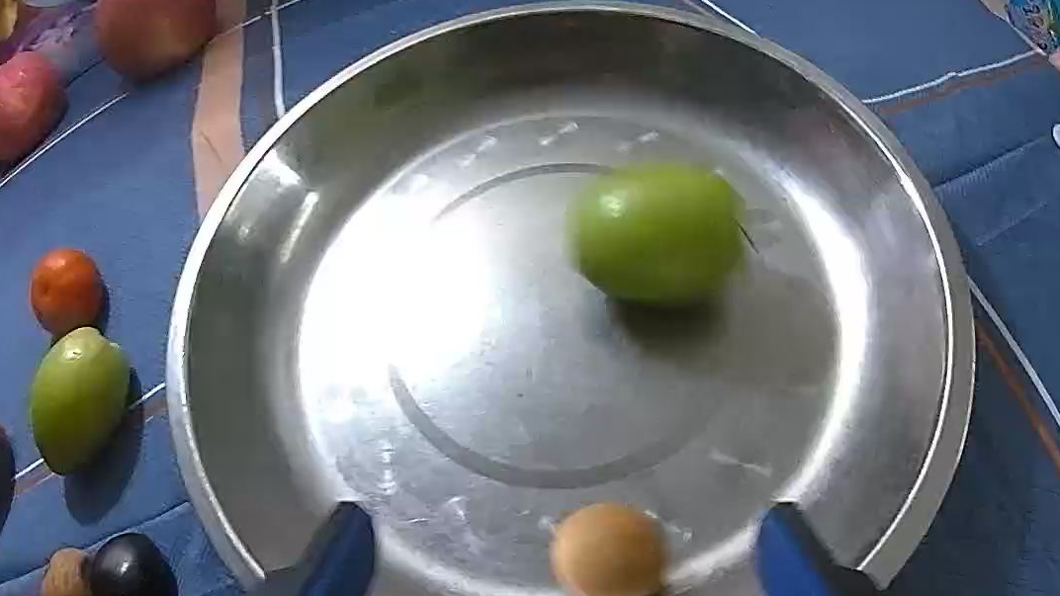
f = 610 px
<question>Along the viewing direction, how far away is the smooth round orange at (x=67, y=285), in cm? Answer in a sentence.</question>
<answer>In this image, the depth of the smooth round orange at (x=67, y=285) is roughly 18.3 cm.</answer>
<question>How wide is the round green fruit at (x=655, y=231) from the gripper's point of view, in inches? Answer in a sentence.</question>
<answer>For the round green fruit at (x=655, y=231), the width is 1.9 in.</answer>
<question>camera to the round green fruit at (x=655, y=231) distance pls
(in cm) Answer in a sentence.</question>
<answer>In this image, the depth of the round green fruit at (x=655, y=231) is roughly 15.7 cm.</answer>
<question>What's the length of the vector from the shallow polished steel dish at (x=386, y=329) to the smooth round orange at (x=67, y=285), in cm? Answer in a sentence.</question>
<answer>The distance separating the shallow polished steel dish at (x=386, y=329) and the smooth round orange at (x=67, y=285) is roughly 14.4 cm.</answer>
